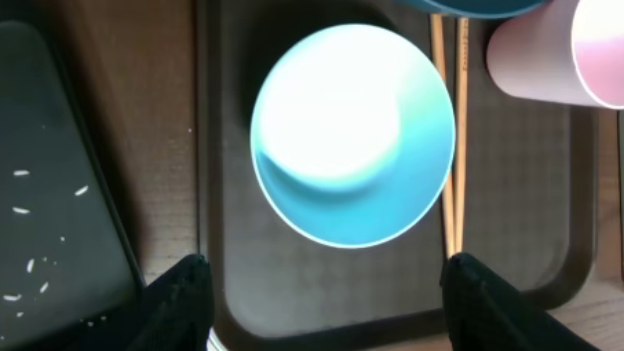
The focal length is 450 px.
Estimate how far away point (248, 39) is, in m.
0.266
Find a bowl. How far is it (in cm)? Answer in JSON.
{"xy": [353, 124], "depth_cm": 28.7}
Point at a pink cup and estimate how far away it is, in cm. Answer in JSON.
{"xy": [561, 51], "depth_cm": 24.9}
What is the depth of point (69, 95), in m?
0.232
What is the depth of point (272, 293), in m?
0.273
